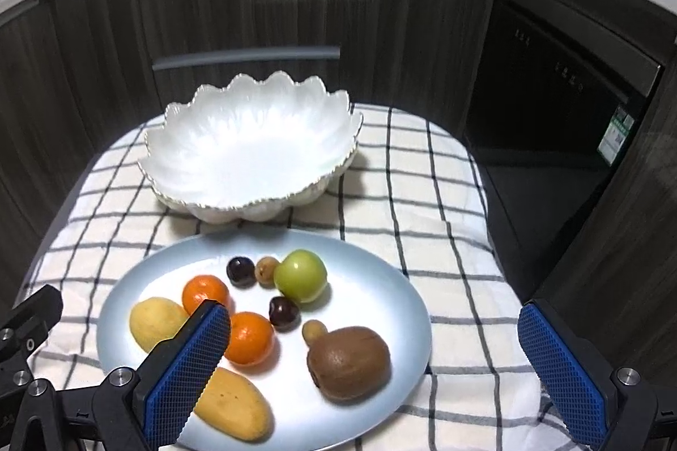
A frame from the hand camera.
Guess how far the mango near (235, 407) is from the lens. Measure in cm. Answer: Its depth is about 20.9 centimeters.
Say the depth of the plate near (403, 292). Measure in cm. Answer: 31.7 centimeters from the camera.
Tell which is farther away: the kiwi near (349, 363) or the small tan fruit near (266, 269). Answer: It's the small tan fruit.
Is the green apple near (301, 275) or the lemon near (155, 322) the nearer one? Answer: The lemon.
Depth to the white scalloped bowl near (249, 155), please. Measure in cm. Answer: The depth is 47.1 centimeters.
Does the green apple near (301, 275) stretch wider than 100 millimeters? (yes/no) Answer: no
